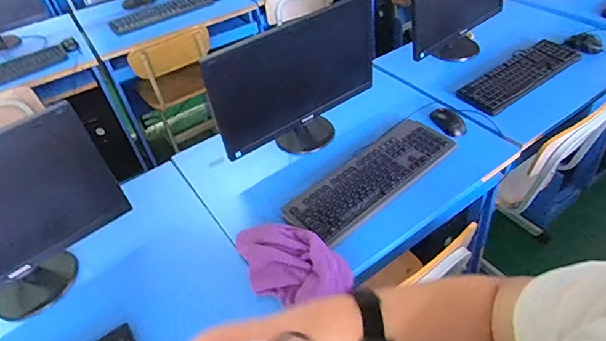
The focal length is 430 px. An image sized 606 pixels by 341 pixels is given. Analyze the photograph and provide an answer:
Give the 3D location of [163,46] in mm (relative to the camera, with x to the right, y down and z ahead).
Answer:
(-573, -513, 1800)

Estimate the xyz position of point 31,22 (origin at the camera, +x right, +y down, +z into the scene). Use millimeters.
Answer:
(-1179, -646, 1928)

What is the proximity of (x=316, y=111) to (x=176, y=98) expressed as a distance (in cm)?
106.5

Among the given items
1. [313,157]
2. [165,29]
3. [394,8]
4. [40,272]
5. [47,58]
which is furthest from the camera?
[394,8]

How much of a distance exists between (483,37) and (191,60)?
3.907ft

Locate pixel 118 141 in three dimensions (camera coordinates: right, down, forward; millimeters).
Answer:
(-854, -136, 2064)

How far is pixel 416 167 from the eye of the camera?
103.7 centimetres

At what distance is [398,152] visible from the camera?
107.0 centimetres

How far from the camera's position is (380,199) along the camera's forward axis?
980 mm

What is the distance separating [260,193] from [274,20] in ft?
4.162

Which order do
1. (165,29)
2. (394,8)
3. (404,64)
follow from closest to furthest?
(404,64)
(165,29)
(394,8)

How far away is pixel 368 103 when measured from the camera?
1263mm

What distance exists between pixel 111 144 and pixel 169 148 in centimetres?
31.7

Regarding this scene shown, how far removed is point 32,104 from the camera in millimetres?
1636

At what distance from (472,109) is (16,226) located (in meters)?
1.126

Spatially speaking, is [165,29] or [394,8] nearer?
[165,29]

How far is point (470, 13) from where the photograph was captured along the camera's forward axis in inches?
59.67

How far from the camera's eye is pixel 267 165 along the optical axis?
114.2 cm

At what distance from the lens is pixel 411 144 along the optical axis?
3.547 feet

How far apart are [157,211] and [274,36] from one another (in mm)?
502

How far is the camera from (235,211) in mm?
1053

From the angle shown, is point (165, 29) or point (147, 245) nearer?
point (147, 245)

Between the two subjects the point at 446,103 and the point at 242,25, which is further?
the point at 242,25
